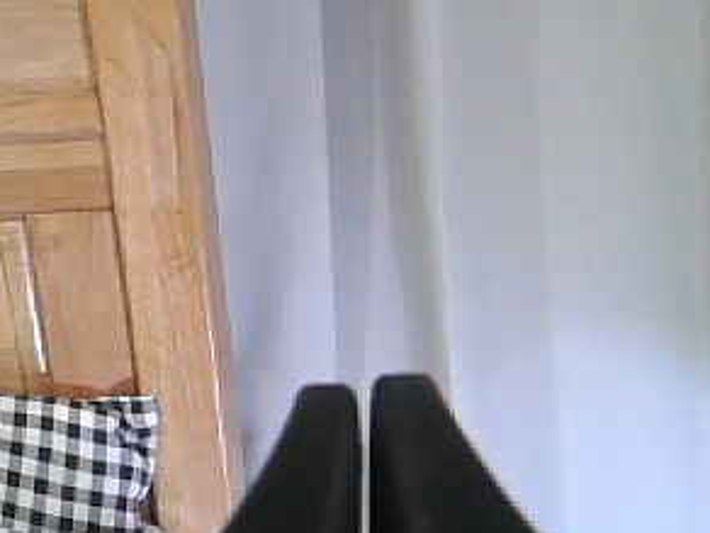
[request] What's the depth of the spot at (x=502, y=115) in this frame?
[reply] 91.5 cm
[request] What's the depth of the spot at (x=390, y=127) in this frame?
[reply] 92.9 cm
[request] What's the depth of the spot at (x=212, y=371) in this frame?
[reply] 89.8 cm
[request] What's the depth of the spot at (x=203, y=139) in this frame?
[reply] 86.0 cm
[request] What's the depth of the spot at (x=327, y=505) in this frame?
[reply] 9.4 cm
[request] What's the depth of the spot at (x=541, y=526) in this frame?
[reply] 101.8 cm
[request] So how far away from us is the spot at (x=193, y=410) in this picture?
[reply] 90.7 cm
